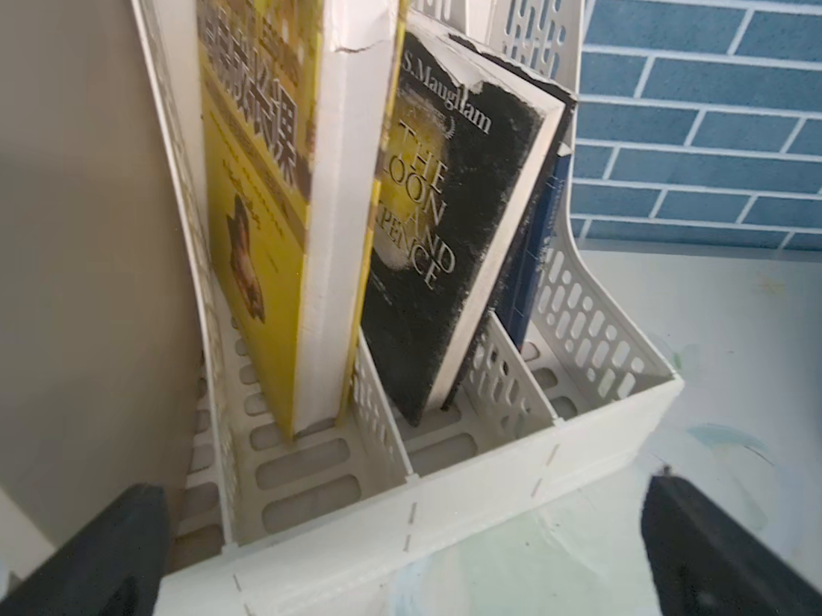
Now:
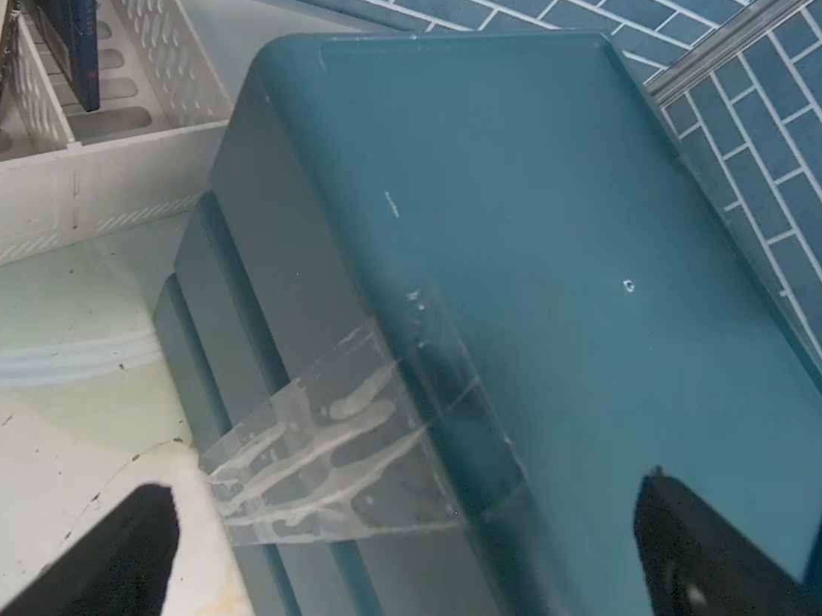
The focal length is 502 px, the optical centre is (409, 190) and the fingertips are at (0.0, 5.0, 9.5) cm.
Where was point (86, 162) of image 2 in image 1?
[567, 435]
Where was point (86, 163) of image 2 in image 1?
[566, 437]
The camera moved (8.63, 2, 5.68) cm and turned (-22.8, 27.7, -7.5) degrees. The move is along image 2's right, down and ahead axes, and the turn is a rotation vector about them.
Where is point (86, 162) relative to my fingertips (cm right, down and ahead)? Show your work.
Match in image 1: (567, 435)
Lens distortion: small
Corrected for the turn = (567, 435) rotated by (22.8, -27.7, 7.5) degrees = (296, 214)
Parallax in x = 296 - 86 = 210 px
Pixels from centre = 296 - 409 = -113 px
Depth = (focal length * move right - pixels from centre * move ahead) / parallax = (502 * 8.63 - (-113) * 5.68) / 210 = (4332.26 - (-641.84)) / 210 = 4974.1 / 210 = 23.7 cm
Right of the camera = (x - centre x) * depth / focal length = (86 - 409) * 23.7 / 502 = -15.2 cm
Down from the camera = (y - centre y) * depth / focal length = (162 - 190) * 23.7 / 502 = -1.3 cm
From the fingertips = (right, down, depth) - fingertips = (-15.2, -1.3, 23.7) - (0.0, 5.0, 9.5) = (-15.2, -6.3, 14.2) cm
Would the fingertips close on that exact spot? no
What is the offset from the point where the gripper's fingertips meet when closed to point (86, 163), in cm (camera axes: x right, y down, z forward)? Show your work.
Match in image 1: (566, 437)
Lens distortion: small
Corrected for the turn = (566, 437) rotated by (22.8, -27.7, 7.5) degrees = (295, 216)
Parallax in x = 295 - 86 = 209 px
Pixels from centre = 295 - 409 = -114 px
Depth = (focal length * move right - pixels from centre * move ahead) / parallax = (502 * 8.63 - (-114) * 5.68) / 209 = (4332.26 - (-647.52)) / 209 = 4979.78 / 209 = 23.8 cm
Right of the camera = (x - centre x) * depth / focal length = (86 - 409) * 23.8 / 502 = -15.3 cm
Down from the camera = (y - centre y) * depth / focal length = (163 - 190) * 23.8 / 502 = -1.3 cm
From the fingertips = (right, down, depth) - fingertips = (-15.3, -1.3, 23.8) - (0.0, 5.0, 9.5) = (-15.3, -6.3, 14.3) cm
Would the fingertips close on that exact spot? no
